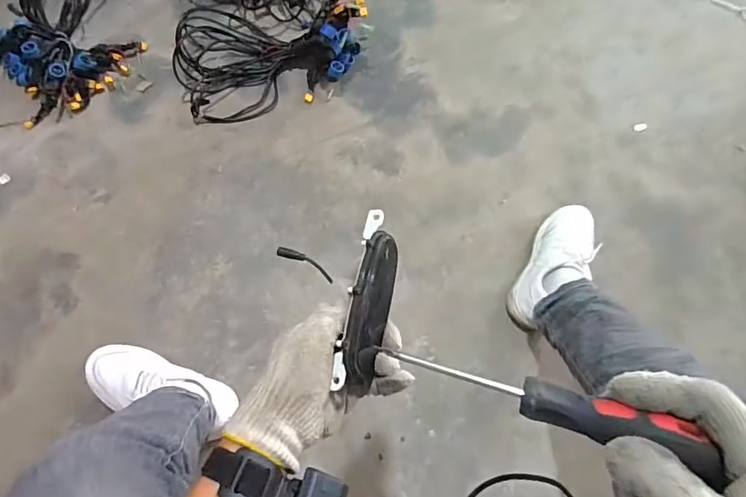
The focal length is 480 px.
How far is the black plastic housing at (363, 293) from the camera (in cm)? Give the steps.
Endpoints: (382, 210), (339, 391)
Real size: about 16.3 cm
Apparent size = sqrt((382 - 339)^2 + (391 - 210)^2) = 186 px
Depth = focal length * real size / apparent size = 480 * 16.3 / 186 = 42.1 cm
